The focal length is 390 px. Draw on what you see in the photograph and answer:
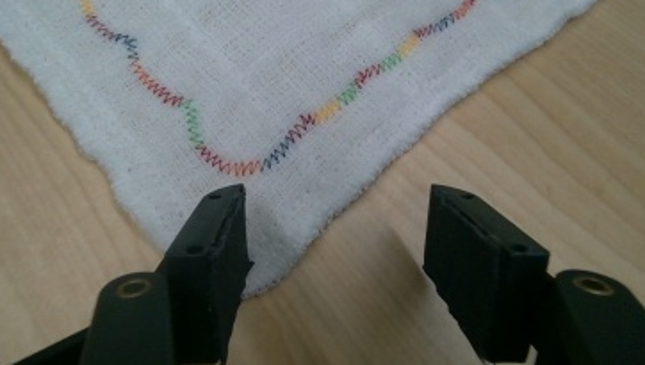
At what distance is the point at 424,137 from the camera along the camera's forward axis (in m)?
0.131

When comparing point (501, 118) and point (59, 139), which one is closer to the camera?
point (59, 139)

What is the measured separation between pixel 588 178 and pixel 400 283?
7.6 centimetres

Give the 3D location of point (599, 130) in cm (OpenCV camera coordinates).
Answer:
(9.7, -1.8, 14.0)

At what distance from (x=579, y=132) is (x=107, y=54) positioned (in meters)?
0.166

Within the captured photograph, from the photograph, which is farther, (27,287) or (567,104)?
(567,104)

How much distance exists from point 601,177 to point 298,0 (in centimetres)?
12.4

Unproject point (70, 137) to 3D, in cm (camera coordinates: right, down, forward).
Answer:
(-7.8, -1.4, 11.6)

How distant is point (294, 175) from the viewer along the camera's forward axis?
12.0 centimetres

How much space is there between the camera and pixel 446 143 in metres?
0.131

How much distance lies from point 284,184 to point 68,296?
6.6 centimetres

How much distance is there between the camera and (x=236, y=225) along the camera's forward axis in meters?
0.080

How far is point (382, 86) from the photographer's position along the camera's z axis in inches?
5.41

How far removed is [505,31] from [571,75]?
0.029m

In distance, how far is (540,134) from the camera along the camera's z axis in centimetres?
13.7

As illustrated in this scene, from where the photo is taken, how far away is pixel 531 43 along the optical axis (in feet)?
0.503

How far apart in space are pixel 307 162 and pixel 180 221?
4.2 centimetres

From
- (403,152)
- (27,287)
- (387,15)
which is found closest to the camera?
(27,287)

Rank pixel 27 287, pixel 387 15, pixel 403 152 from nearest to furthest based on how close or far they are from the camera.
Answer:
pixel 27 287 → pixel 403 152 → pixel 387 15

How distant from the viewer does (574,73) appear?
0.491 ft

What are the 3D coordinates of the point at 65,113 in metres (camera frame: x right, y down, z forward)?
(-0.082, -0.022, 0.119)

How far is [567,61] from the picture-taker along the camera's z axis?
0.498ft
